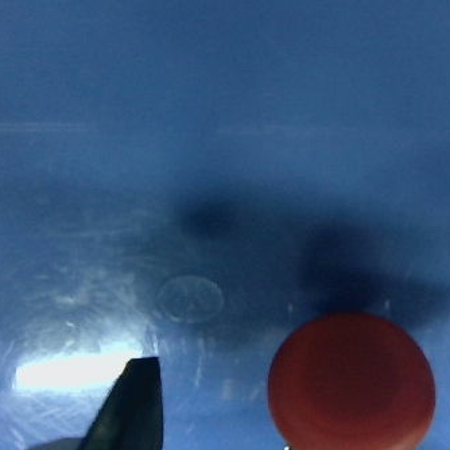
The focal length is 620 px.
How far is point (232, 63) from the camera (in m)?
0.122
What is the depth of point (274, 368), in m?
0.147
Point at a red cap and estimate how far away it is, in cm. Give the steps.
Location: (350, 379)
Edges: (268, 388), (434, 388)
Size in the image = 434 − 268 = 166 px
True size ≈ 3.8 cm
Depth = focal length × true size ÷ size in the image = 620 × 3.8 ÷ 166 = 14.2 cm
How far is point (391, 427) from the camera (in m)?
0.134
